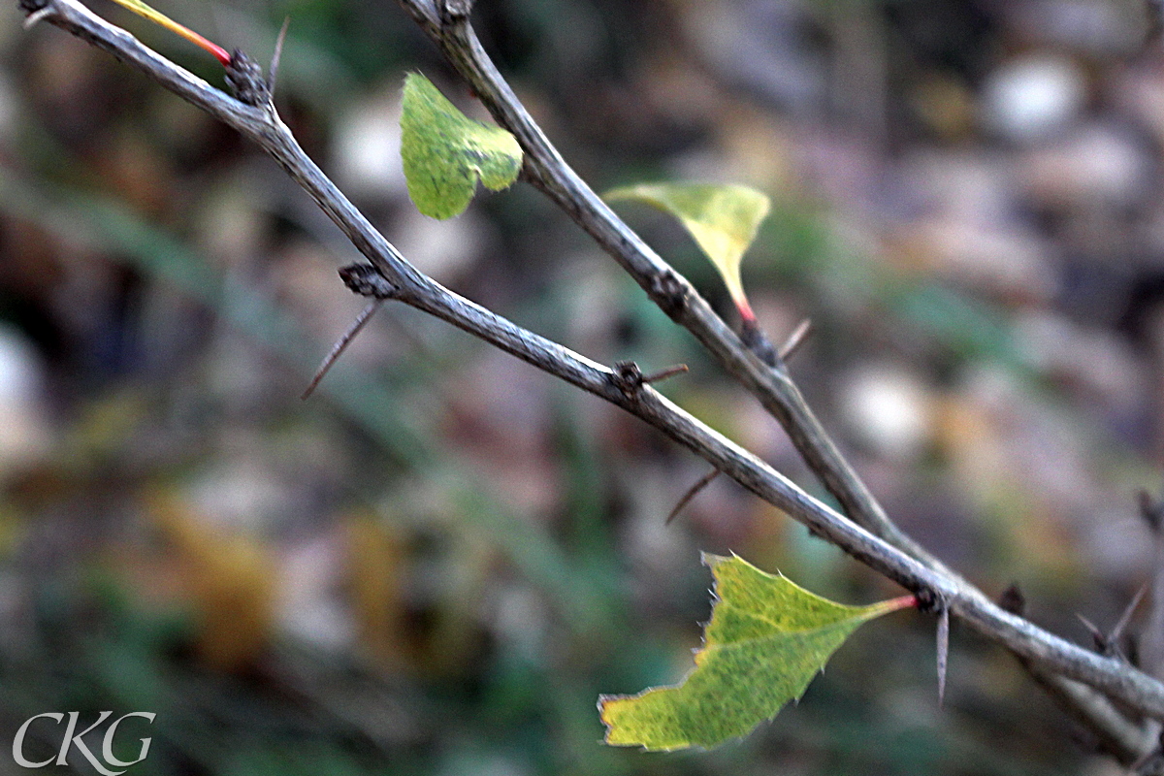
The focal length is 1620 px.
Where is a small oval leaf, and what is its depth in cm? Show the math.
Location: (740, 662)
Edge pixels: (610, 744), (913, 597)
Size in the image = √((913 - 610)² + (744 - 597)²) = 337 px
True size ≈ 2.9 cm
Distance = focal length × true size / size in the image = 1620 × 2.9 / 337 = 13.9 cm
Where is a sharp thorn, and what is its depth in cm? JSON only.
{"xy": [943, 651], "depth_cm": 15.1}
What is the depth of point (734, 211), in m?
0.176
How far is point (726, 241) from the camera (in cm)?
17.4
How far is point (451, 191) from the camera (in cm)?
14.0
